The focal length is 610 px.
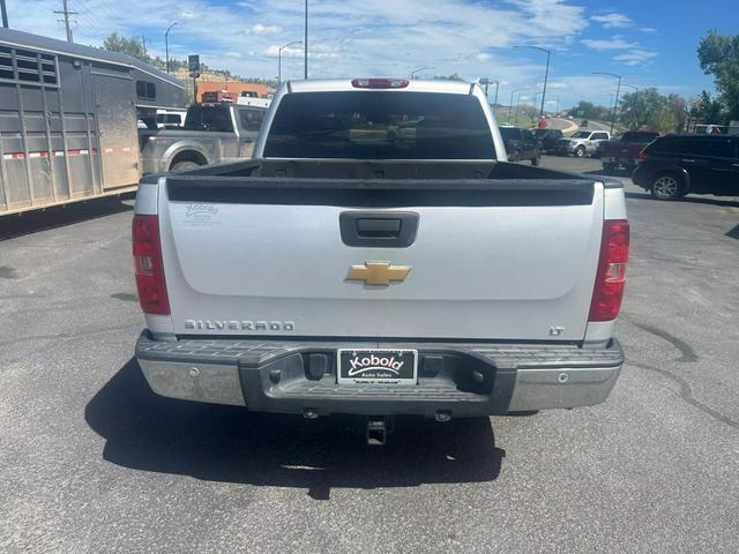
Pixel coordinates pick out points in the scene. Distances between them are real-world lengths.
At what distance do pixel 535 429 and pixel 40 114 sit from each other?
338 inches

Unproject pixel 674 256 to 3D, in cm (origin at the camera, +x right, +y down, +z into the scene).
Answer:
(485, -32, 963)

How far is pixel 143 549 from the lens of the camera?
8.94 ft

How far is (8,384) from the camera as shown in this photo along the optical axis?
4.41 meters

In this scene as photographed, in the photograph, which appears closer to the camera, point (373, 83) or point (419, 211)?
point (419, 211)

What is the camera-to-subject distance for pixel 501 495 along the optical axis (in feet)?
10.5

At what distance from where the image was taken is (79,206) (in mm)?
12742

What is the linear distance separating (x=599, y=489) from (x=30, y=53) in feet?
30.8

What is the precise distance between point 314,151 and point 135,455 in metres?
2.64

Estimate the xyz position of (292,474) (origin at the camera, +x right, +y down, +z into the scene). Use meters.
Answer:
(-0.42, 1.09, 3.35)

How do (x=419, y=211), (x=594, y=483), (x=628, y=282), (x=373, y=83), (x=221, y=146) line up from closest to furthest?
(x=419, y=211) < (x=594, y=483) < (x=373, y=83) < (x=628, y=282) < (x=221, y=146)

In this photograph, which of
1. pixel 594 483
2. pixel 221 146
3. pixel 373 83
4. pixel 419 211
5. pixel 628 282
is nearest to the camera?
pixel 419 211

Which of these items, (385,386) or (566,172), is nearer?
(385,386)

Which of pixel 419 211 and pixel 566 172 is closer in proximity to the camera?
pixel 419 211

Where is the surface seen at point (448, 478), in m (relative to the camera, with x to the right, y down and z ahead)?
(0.44, 1.11, 3.35)

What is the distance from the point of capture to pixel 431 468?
11.3ft

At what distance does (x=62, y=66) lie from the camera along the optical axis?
9547 millimetres

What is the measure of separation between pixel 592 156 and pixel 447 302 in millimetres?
39628

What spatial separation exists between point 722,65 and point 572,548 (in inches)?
3023

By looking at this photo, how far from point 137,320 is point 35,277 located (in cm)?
235

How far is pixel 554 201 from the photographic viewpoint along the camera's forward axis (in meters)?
2.73

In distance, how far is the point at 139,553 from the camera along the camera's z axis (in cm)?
270

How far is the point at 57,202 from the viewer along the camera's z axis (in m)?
9.58
